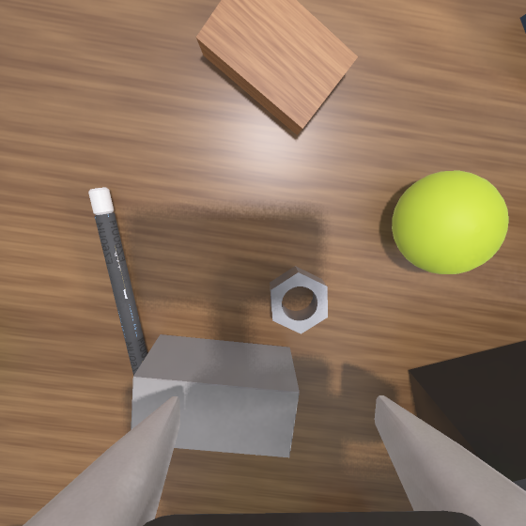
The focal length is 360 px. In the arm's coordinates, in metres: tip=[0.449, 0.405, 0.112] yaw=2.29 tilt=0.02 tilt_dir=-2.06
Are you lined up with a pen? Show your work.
Pen: at (118, 275)
Going straight down, the gripper lands at: (276, 390)
Offset right in the picture ≈ -0.072 m
Offset up in the picture ≈ 0.038 m
Picture right, in the arm's axes = (cos(yaw), sin(yaw)) = (cos(2.29), sin(2.29)) = (-0.659, 0.752)
Picture up, in the arm's axes = (-sin(yaw), cos(yaw)) = (-0.752, -0.659)
Move = offset right * picture right + offset up * picture up = -0.072 * (-0.659, 0.752) + 0.038 * (-0.752, -0.659) = (0.019, -0.079) m
New position = tip + move = (0.449, 0.405) + (0.019, -0.079) = (0.468, 0.326) m
Length of the move = sqrt(0.019^2 + (-0.079)^2) = 0.081 m
Lined up (within 0.02 m)? 0.081 >= 0.02, so no
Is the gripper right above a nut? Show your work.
Nut: at (306, 314)
Going straight down, the gripper lands at: (276, 390)
Offset right in the picture ≈ 0.016 m
Offset up in the picture ≈ 0.019 m
Picture right, in the arm's axes = (cos(yaw), sin(yaw)) = (cos(2.29), sin(2.29)) = (-0.659, 0.752)
Picture up, in the arm's axes = (-sin(yaw), cos(yaw)) = (-0.752, -0.659)
Move = offset right * picture right + offset up * picture up = 0.016 * (-0.659, 0.752) + 0.019 * (-0.752, -0.659) = (-0.025, 0.000) m
New position = tip + move = (0.449, 0.405) + (-0.025, 0.000) = (0.424, 0.405) m
Length of the move = sqrt((-0.025)^2 + 0.000^2) = 0.025 m
Lined up (within 0.02 m)? 0.025 >= 0.02, so no
